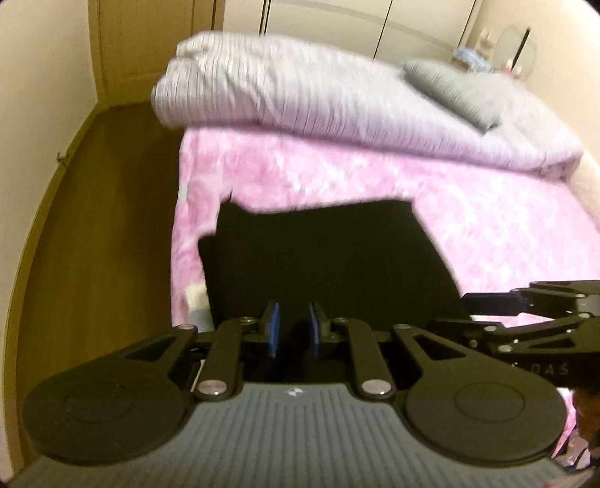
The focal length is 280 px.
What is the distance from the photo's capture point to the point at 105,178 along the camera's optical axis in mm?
1203

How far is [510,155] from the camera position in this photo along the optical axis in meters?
0.784

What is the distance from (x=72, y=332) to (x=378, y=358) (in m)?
1.112

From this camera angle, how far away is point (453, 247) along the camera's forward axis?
50.4 cm

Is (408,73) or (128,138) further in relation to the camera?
(128,138)

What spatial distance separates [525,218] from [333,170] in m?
0.676

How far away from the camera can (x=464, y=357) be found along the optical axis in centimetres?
6.8

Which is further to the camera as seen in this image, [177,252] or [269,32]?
[269,32]

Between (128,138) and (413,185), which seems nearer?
(413,185)

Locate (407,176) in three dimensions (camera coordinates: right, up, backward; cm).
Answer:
(27.4, 15.5, -62.6)

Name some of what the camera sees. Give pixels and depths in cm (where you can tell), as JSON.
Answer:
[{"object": "black garment", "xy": [319, 259]}, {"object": "pink blanket", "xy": [375, 176], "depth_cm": 59.8}]

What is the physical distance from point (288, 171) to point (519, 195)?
0.849m

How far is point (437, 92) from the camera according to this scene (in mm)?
800

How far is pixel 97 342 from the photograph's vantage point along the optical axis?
0.753 m

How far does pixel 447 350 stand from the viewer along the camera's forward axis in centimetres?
7.4

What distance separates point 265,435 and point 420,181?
0.685m

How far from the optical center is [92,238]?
0.986 m

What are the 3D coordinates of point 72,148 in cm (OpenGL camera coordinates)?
(-134.0, 56.0, -122.1)
